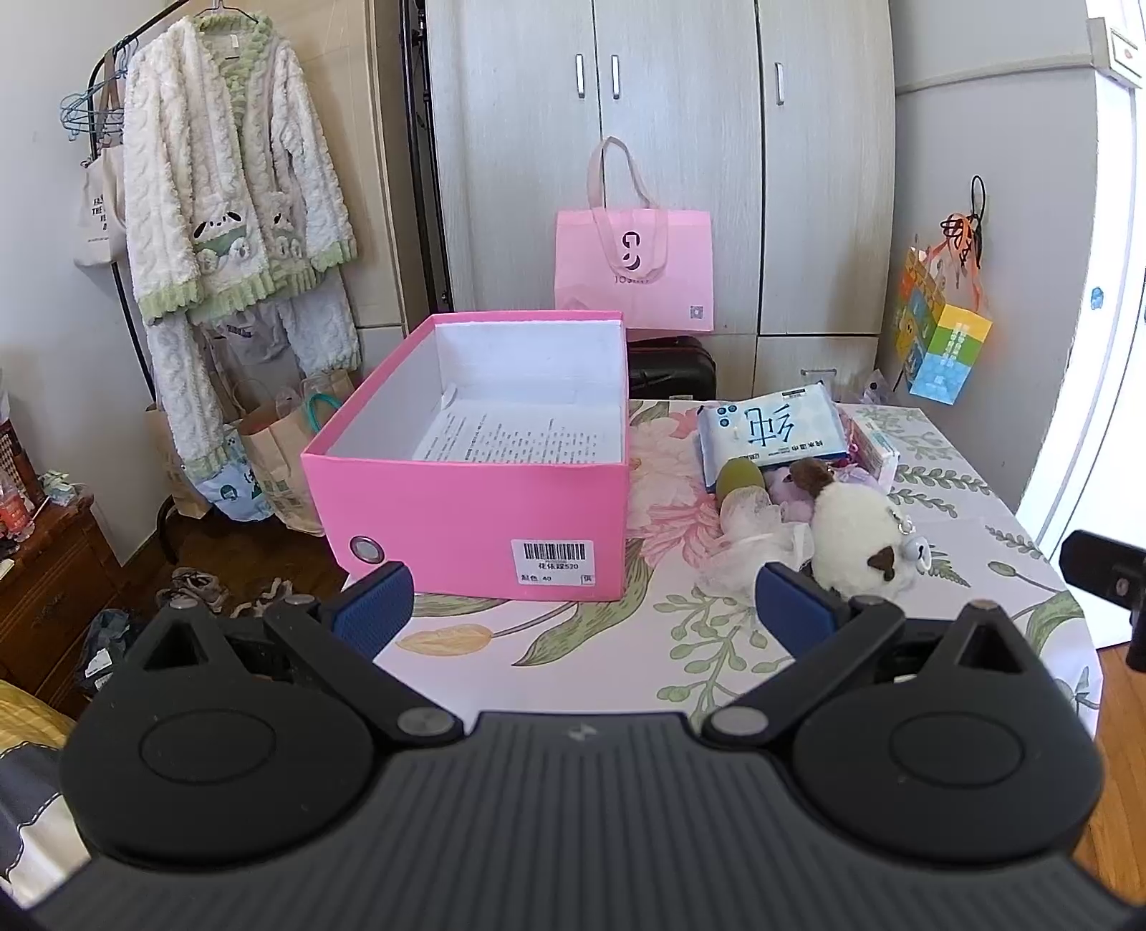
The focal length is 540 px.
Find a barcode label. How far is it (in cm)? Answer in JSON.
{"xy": [563, 563], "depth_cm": 32.3}
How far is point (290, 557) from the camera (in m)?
1.313
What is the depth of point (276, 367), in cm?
135.2
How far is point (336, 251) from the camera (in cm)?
104.9
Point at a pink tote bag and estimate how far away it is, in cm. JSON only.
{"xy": [638, 263], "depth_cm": 100.8}
